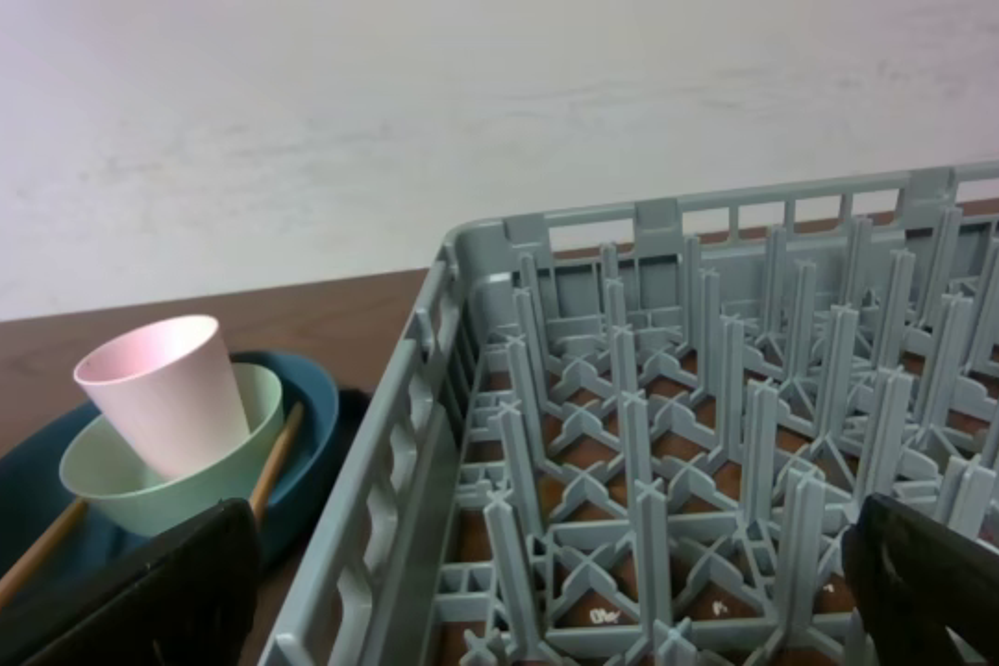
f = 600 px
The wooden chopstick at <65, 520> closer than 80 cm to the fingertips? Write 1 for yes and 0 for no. 1
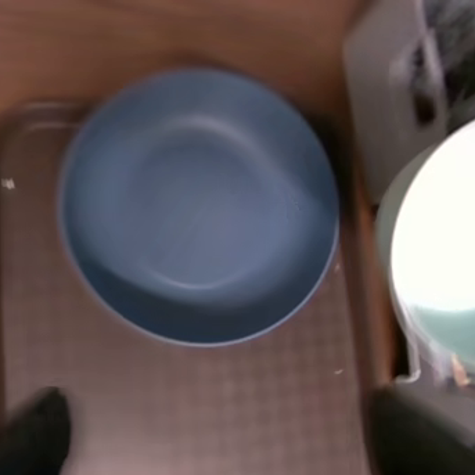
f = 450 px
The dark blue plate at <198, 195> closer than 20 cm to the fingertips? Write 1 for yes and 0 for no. 0
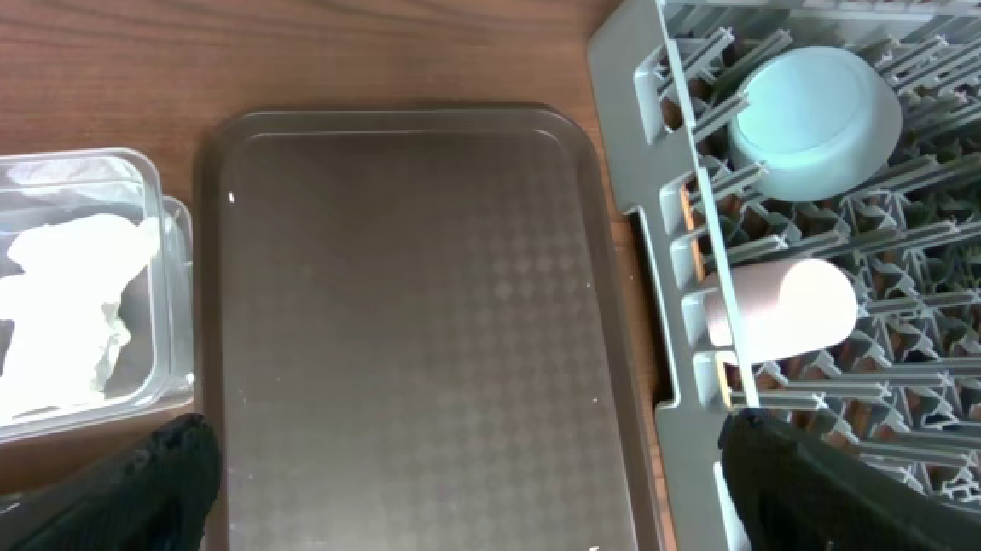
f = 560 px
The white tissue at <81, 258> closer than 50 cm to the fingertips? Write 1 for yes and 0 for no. 1
